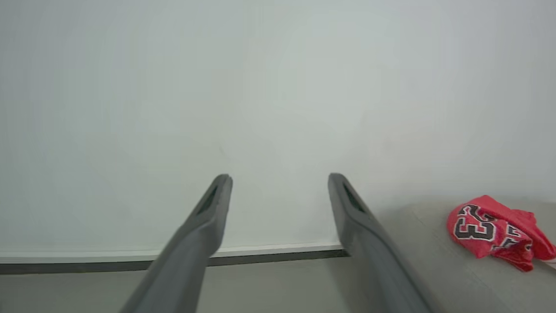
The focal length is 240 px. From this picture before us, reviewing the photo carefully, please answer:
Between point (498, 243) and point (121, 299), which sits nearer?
point (498, 243)

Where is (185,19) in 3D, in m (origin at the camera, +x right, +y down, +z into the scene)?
(-0.153, -0.227, 0.394)

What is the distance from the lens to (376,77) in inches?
21.17

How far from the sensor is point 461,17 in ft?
1.71

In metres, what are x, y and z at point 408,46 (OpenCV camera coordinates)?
(0.284, -0.241, 0.523)

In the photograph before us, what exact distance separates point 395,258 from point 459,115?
2.528ft

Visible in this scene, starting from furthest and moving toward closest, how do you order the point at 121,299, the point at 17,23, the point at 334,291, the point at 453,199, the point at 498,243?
1. the point at 453,199
2. the point at 334,291
3. the point at 121,299
4. the point at 498,243
5. the point at 17,23

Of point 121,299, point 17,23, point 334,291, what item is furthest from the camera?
point 334,291

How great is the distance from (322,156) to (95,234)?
1.868ft

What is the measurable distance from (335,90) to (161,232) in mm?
532

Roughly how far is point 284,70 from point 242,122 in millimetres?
134

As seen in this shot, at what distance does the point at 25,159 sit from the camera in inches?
16.53

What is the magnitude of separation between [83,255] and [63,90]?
39.5 cm

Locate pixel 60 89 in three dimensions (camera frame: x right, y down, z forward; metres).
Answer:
(-0.367, -0.114, 0.388)

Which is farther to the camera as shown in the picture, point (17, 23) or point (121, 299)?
point (121, 299)

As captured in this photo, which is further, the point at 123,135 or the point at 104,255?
the point at 104,255

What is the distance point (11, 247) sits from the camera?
49.1 centimetres

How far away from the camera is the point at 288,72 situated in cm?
48.1

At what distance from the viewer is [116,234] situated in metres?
0.55

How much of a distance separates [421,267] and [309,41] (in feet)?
1.72

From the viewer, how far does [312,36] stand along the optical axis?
46.2 cm

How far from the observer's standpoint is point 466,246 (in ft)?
1.47

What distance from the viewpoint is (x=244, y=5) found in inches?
16.05
